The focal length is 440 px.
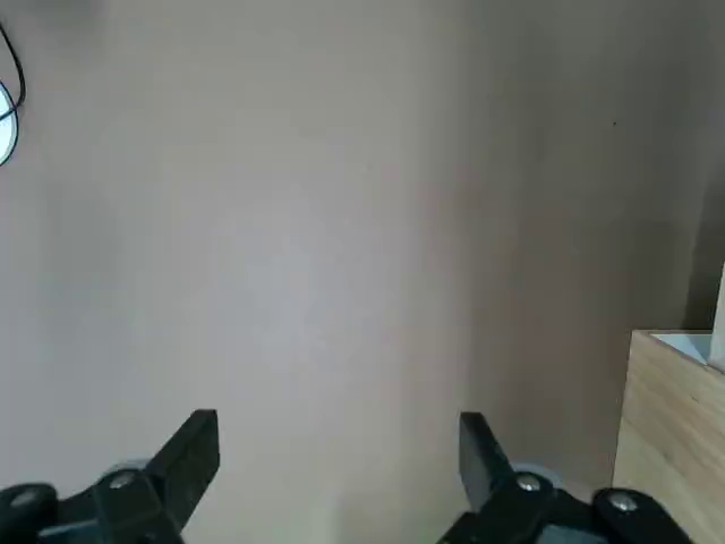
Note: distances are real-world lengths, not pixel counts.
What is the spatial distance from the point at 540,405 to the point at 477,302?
0.576 ft

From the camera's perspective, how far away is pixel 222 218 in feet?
1.880

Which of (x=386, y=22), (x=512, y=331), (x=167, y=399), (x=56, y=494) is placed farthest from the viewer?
(x=167, y=399)

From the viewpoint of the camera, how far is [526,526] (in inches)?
3.18

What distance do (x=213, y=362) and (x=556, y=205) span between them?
0.504 m

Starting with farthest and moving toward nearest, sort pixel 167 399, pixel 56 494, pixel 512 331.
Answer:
pixel 167 399, pixel 512 331, pixel 56 494

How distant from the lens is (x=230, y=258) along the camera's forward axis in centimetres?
58.4

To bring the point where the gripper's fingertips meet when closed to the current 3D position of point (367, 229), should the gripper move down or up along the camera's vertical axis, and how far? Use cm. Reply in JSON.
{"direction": "up", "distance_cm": 11.3}

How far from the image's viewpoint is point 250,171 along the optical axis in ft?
1.833

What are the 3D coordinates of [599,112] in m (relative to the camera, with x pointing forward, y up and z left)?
(0.526, 0.200, -0.284)

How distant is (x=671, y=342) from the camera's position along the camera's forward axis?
533 mm

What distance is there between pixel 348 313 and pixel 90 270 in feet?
1.173

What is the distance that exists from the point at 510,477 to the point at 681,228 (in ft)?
1.938

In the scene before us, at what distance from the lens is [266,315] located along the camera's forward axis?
0.598 metres

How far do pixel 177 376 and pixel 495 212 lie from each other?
1.612 ft

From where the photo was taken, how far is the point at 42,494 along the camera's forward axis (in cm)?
9.4

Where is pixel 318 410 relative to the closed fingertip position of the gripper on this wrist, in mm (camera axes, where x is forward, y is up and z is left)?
(469, -138, 57)

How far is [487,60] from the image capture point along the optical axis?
51.9cm

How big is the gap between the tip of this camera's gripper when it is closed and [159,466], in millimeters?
64

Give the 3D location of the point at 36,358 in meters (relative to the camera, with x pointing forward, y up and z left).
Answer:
(0.627, -0.116, 0.472)

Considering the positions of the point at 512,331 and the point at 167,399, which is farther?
the point at 167,399

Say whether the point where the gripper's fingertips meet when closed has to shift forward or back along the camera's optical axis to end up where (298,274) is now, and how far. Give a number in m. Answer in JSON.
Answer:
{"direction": "forward", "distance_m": 0.428}

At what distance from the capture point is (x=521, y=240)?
56.2 centimetres

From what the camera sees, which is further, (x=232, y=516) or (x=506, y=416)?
(x=232, y=516)

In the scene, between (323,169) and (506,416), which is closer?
(323,169)

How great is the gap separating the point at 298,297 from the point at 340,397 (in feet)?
0.506

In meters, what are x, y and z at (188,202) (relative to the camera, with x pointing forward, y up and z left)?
(0.570, 0.099, 0.229)
